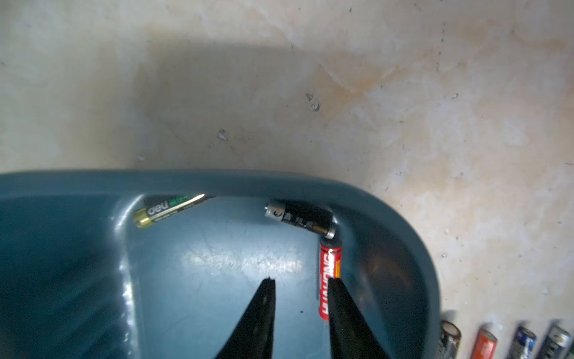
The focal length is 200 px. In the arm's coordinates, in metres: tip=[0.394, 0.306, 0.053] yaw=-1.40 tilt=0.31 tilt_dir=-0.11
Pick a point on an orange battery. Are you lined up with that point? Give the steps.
Orange battery: at (487, 337)
Going straight down, the gripper lands at: (294, 253)
Error right in the picture: about 0.151 m
Error up in the picture: about -0.074 m
Picture right, in the arm's axes = (cos(yaw), sin(yaw)) = (cos(-1.40), sin(-1.40)) = (0.170, -0.985)
Picture up, in the arm's axes = (-sin(yaw), cos(yaw)) = (0.985, 0.170)
Move = error right * picture right + error up * picture up = 0.151 * (0.170, -0.985) + (-0.074) * (0.985, 0.170) = (-0.047, -0.161) m
New position = tip + move = (0.394, 0.306) + (-0.047, -0.161) = (0.347, 0.145) m
Distance to move = sqrt((-0.047)^2 + (-0.161)^2) = 0.168 m
Lined up (within 0.02 m)? 0.168 >= 0.02, so no
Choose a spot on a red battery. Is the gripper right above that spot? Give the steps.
Red battery: at (329, 246)
Going straight down, the gripper lands at: (294, 253)
Error right in the picture: about 0.020 m
Error up in the picture: about 0.008 m
Picture right, in the arm's axes = (cos(yaw), sin(yaw)) = (cos(-1.40), sin(-1.40)) = (0.170, -0.985)
Picture up, in the arm's axes = (-sin(yaw), cos(yaw)) = (0.985, 0.170)
Move = error right * picture right + error up * picture up = 0.020 * (0.170, -0.985) + 0.008 * (0.985, 0.170) = (0.011, -0.018) m
New position = tip + move = (0.394, 0.306) + (0.011, -0.018) = (0.405, 0.288) m
Distance to move = sqrt(0.011^2 + (-0.018)^2) = 0.021 m
Lined up (within 0.02 m)? 0.021 >= 0.02, so no
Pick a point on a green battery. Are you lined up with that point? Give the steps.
Green battery: at (162, 206)
Going straight down, the gripper lands at: (294, 253)
Error right in the picture: about -0.072 m
Error up in the picture: about 0.033 m
Picture right, in the arm's axes = (cos(yaw), sin(yaw)) = (cos(-1.40), sin(-1.40)) = (0.170, -0.985)
Picture up, in the arm's axes = (-sin(yaw), cos(yaw)) = (0.985, 0.170)
Move = error right * picture right + error up * picture up = -0.072 * (0.170, -0.985) + 0.033 * (0.985, 0.170) = (0.020, 0.077) m
New position = tip + move = (0.394, 0.306) + (0.020, 0.077) = (0.414, 0.383) m
Distance to move = sqrt(0.020^2 + 0.077^2) = 0.080 m
Lined up (within 0.02 m)? 0.080 >= 0.02, so no
